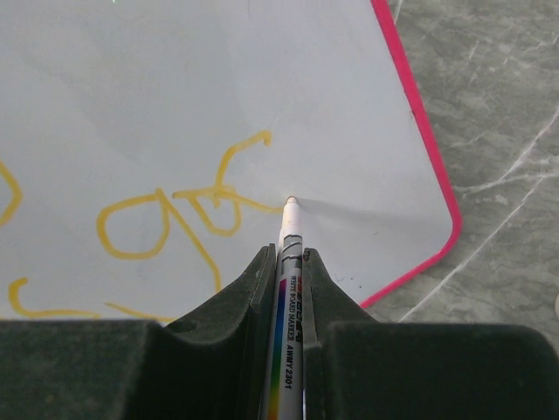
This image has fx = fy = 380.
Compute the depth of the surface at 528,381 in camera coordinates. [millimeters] roughly 29 mm
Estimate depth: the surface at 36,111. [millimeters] roughly 141 mm
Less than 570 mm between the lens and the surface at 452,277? yes
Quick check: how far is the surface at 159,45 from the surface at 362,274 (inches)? roughly 6.4 in
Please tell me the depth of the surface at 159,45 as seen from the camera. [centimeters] roughly 13.9 cm
